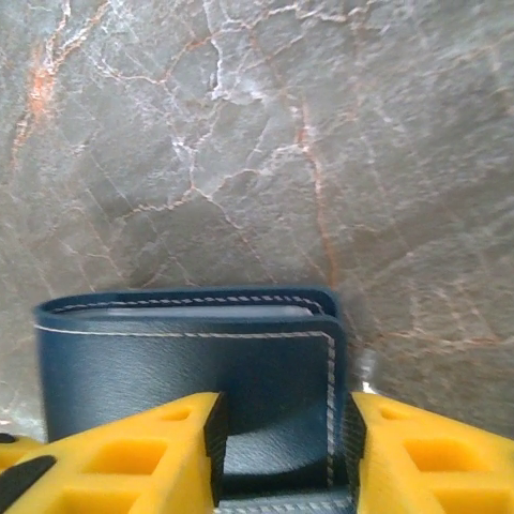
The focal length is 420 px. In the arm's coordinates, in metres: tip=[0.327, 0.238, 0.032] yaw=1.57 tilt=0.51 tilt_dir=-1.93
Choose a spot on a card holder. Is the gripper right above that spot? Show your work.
Card holder: at (121, 353)
Spot straight below the gripper: (285, 410)
Offset right in the image ≈ -0.036 m
Offset up in the image ≈ 0.011 m
Image right, in the arm's axes = (cos(yaw), sin(yaw)) = (cos(1.57), sin(1.57)) = (0.001, 1.000)
Image up, in the arm's axes = (-sin(yaw), cos(yaw)) = (-1.000, 0.001)
Move = offset right × image right + offset up × image up = -0.036 × (0.001, 1.000) + 0.011 × (-1.000, 0.001) = (-0.011, -0.036) m
Goal = tip + move = (0.327, 0.238) + (-0.011, -0.036) = (0.316, 0.202) m
Length of the move = √((-0.011)² + (-0.036)²) = 0.038 m
Lined up (within 0.02 m)? 0.038 ≥ 0.02, so no
